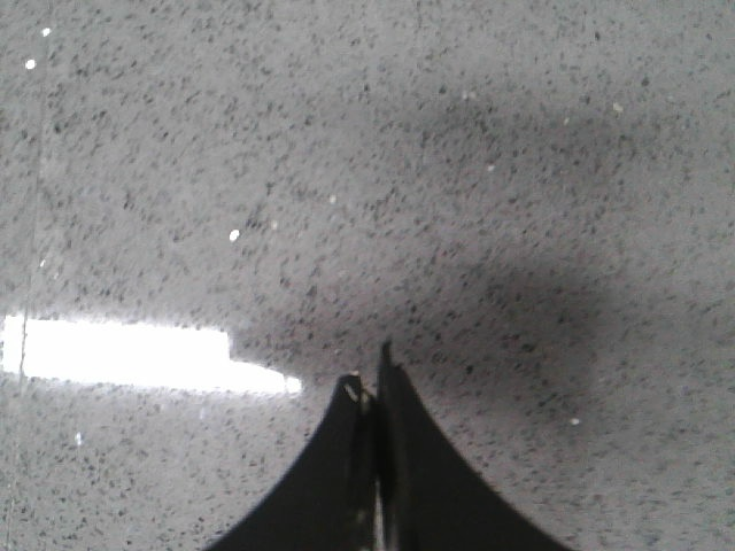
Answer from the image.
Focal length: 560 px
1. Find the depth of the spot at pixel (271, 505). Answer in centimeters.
7.1 centimeters.
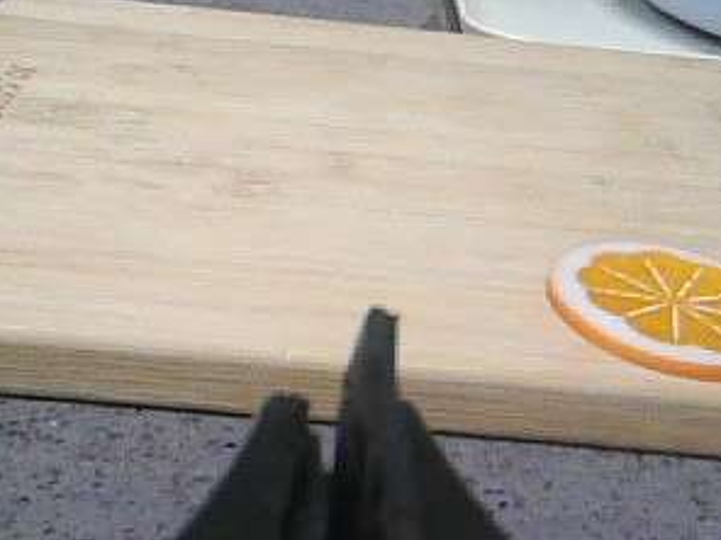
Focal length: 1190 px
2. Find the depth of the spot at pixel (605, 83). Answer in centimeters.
42.7 centimeters.
